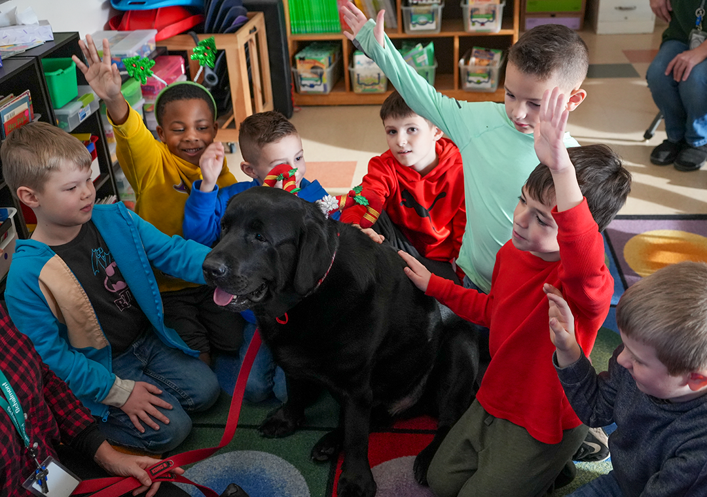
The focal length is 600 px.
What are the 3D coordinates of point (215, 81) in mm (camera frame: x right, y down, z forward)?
(-817, -992, 3580)

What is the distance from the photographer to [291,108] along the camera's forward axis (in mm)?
4324

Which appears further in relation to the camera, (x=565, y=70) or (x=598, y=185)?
(x=565, y=70)

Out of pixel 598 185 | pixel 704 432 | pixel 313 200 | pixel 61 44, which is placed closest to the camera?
pixel 704 432

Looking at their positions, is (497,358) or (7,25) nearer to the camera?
(497,358)

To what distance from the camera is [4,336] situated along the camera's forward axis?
1.23m

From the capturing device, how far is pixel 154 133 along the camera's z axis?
11.0 ft

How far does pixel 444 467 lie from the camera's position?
156 centimetres

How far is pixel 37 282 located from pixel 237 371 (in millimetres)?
734

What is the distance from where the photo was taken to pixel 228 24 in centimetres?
353

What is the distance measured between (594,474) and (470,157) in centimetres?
97

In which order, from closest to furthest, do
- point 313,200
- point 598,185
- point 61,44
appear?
1. point 598,185
2. point 313,200
3. point 61,44

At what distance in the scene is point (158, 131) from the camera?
222 centimetres

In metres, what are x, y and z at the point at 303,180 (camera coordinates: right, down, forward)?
(-0.17, -0.23, 2.09)

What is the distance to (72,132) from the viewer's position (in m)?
2.84

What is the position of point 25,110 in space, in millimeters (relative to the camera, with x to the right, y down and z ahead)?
(-1246, -523, 2291)

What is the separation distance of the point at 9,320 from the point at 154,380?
0.69 m

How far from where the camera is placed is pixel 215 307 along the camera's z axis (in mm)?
2117

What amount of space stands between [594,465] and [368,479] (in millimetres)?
633

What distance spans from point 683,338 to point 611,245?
174 cm

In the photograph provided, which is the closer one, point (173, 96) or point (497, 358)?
point (497, 358)

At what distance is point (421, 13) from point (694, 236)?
2421 mm

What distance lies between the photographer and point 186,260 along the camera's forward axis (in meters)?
1.86
